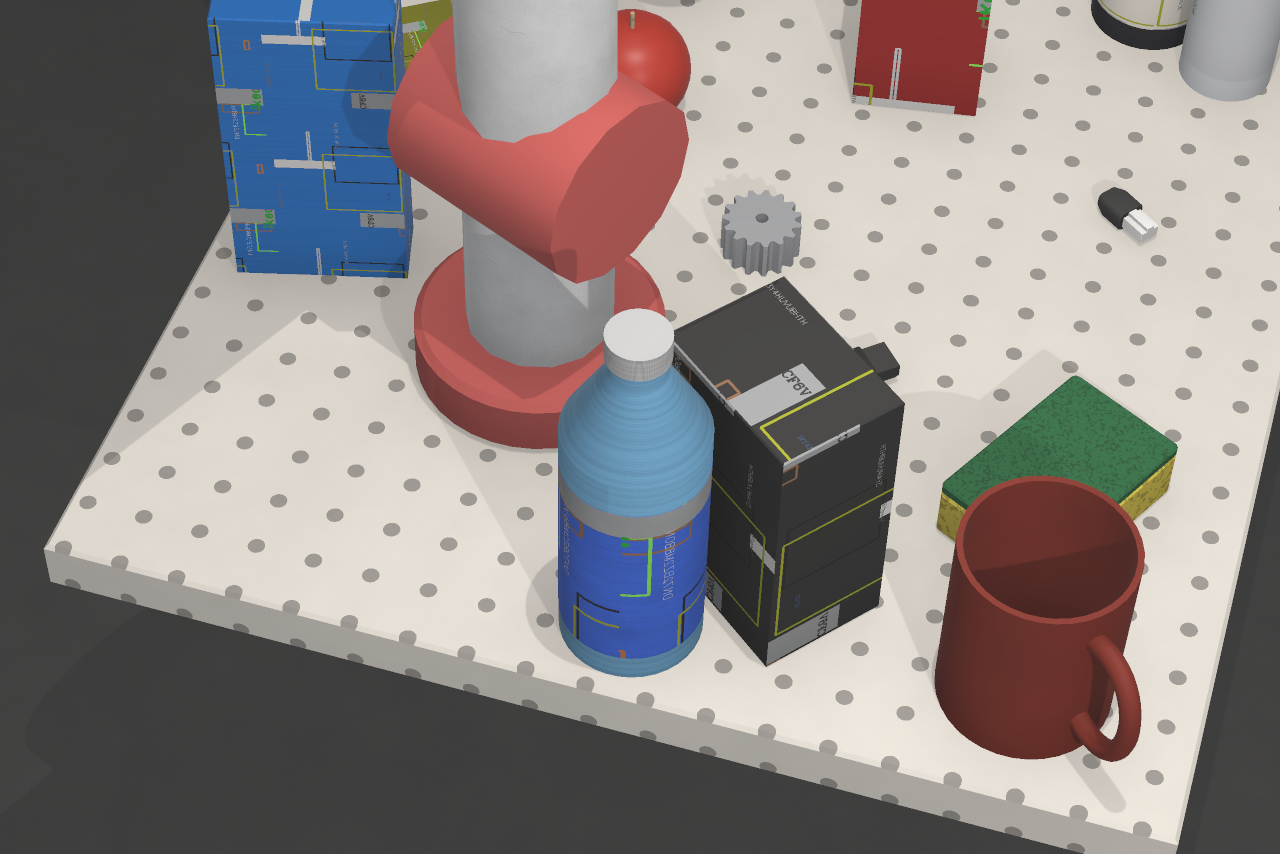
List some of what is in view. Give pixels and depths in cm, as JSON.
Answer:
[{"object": "box", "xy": [312, 135], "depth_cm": 150.1}, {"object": "plug", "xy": [1126, 214], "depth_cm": 160.4}]

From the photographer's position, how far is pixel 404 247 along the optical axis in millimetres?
1560

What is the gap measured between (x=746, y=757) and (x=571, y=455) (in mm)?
189

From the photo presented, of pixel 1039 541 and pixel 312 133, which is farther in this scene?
pixel 312 133

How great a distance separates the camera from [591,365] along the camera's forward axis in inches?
58.90

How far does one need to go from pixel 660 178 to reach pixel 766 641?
0.730 feet

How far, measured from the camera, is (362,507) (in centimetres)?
148.0

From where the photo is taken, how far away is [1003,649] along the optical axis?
1.336 meters

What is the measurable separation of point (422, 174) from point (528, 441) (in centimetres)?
15.2

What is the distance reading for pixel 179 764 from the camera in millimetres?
2292

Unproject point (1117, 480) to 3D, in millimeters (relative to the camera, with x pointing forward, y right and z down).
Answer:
(1455, 229, 26)

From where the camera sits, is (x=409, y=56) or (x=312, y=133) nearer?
(x=312, y=133)

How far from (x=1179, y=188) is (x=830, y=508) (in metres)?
0.381

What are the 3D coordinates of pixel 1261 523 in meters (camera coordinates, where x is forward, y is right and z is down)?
(2.463, 0.504, 0.078)

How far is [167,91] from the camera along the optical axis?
9.069 ft

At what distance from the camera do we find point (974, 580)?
1327 millimetres

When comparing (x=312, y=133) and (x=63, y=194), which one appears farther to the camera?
(x=63, y=194)

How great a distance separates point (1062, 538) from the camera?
1393 millimetres
